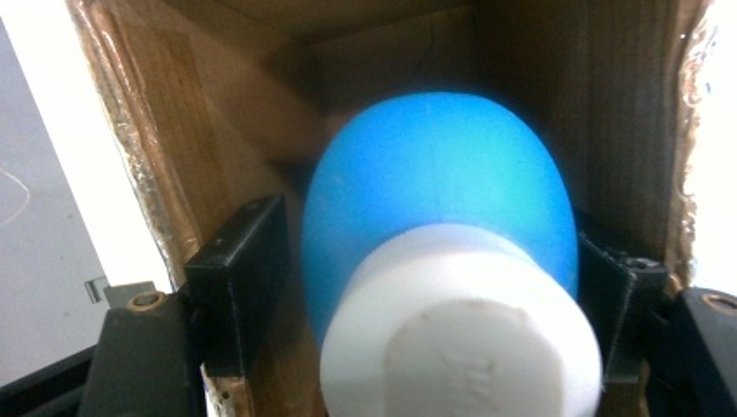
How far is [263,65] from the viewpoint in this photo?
5.26 inches

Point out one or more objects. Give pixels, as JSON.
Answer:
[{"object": "blue bulb", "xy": [438, 198]}]

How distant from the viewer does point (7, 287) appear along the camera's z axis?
1.08 meters

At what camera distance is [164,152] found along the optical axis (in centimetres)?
7.6

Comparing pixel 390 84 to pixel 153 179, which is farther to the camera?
pixel 390 84

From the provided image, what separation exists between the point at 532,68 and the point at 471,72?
0.322 feet

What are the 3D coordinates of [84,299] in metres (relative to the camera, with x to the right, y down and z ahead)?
(-0.809, 0.259, 1.064)

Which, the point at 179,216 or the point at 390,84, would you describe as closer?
the point at 179,216

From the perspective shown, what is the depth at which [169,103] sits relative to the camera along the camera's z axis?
80mm

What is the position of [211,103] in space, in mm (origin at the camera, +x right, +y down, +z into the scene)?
(-40, -27, 96)

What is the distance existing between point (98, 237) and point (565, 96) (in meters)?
0.33

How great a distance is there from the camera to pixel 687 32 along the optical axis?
0.06 metres

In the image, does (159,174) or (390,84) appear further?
(390,84)

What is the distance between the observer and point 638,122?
2.94 inches

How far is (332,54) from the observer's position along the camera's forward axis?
21.5 centimetres

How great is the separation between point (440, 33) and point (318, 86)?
0.240 feet

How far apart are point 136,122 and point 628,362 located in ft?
0.34

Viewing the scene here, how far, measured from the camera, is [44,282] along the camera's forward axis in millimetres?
1062
